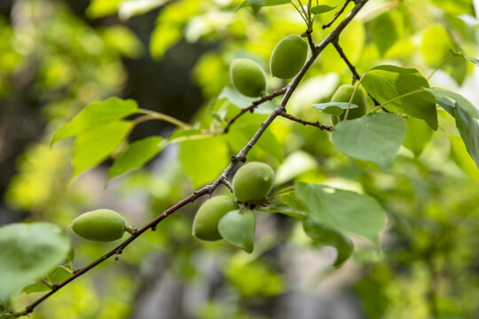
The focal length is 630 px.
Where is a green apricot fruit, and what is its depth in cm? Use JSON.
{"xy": [99, 225], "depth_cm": 37.7}
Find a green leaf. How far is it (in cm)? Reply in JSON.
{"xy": [343, 210], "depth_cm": 34.0}
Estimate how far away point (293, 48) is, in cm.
39.7
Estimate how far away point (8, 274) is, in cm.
31.1
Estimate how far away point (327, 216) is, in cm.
33.2
